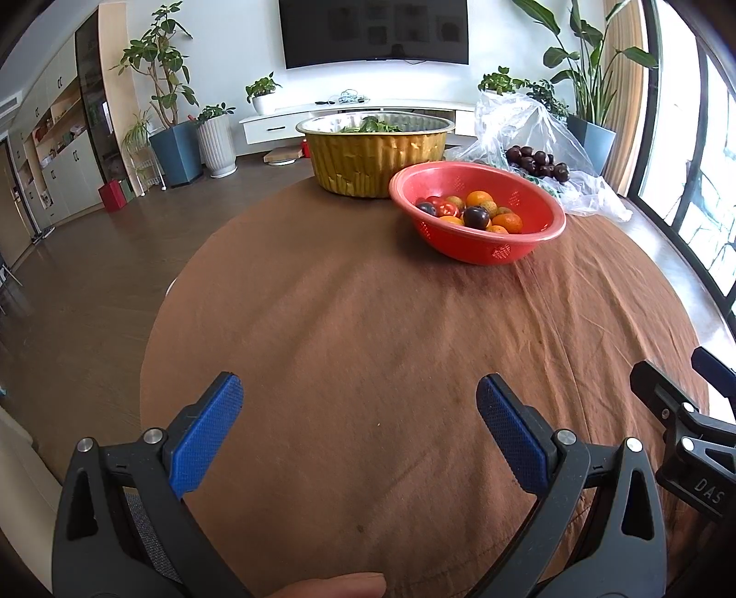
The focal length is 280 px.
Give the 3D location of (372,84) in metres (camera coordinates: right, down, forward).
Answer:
(0.103, -1.581, 1.711)

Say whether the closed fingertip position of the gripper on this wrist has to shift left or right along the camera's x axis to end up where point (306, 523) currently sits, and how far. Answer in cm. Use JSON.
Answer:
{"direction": "left", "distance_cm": 2.9}

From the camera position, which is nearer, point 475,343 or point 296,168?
point 475,343

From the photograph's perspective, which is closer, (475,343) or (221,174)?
(475,343)

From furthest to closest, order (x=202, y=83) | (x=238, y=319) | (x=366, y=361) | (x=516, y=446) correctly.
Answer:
(x=202, y=83) > (x=238, y=319) > (x=366, y=361) > (x=516, y=446)

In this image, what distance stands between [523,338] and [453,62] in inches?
87.21

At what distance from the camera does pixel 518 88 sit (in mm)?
1366

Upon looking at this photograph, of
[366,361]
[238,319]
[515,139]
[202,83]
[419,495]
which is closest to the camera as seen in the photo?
[419,495]

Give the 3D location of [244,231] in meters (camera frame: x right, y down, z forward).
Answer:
(-0.152, -0.085, 0.349)

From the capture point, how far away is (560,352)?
18.7cm

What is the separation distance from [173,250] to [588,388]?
5.461ft

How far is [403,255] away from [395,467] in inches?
7.99

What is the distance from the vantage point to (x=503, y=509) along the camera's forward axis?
0.114 metres

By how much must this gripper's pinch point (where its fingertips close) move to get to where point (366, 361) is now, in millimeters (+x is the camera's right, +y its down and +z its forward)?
(5, 13, 69)

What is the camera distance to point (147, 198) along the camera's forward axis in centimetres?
200.1

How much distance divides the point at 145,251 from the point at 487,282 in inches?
69.82

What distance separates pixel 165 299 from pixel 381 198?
306 mm

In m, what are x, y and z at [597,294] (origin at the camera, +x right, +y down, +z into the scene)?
(0.262, -0.001, 0.230)

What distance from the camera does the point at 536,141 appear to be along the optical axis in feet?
1.304

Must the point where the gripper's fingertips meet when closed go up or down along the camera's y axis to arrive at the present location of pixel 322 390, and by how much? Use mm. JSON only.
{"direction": "down", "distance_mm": 30}

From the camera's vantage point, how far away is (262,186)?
5.567ft

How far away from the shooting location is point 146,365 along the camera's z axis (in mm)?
200

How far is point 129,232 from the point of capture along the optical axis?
1.549 meters

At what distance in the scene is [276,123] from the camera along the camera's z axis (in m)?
1.703

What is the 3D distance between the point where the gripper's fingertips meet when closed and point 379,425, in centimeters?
5.9

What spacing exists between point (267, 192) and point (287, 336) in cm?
163.7

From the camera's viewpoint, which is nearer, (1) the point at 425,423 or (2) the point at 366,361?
(1) the point at 425,423
